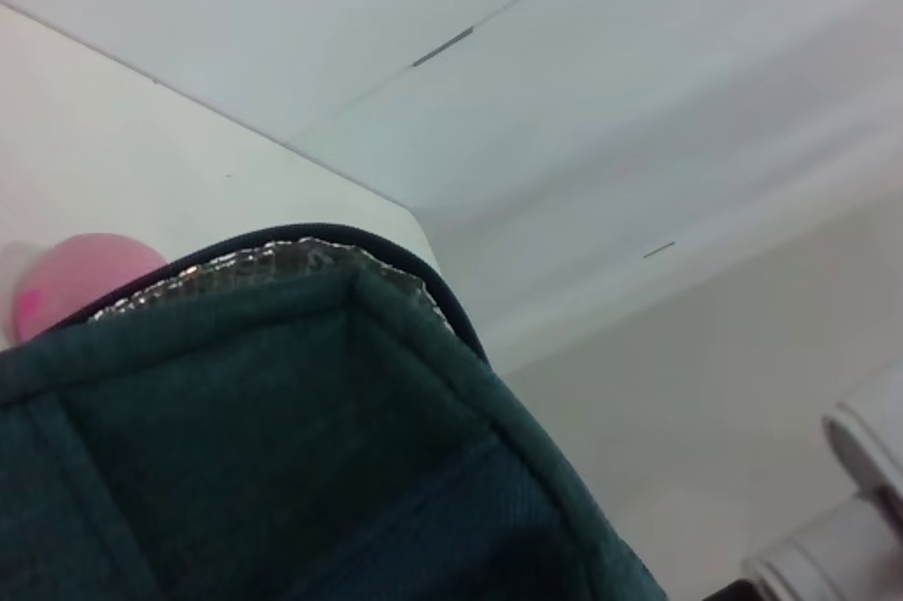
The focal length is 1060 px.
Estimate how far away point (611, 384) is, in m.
1.751
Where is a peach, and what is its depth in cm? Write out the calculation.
Location: (76, 284)
Edges: (13, 308), (136, 240)
Size in pixels = sqrt((136 - 13)^2 + (308 - 240)^2) = 141 px
Actual size: about 5.0 cm
Depth = focal length * actual size / size in pixels = 1060 * 5.0 / 141 = 37.6 cm
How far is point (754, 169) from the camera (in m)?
1.177
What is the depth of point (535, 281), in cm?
127.7
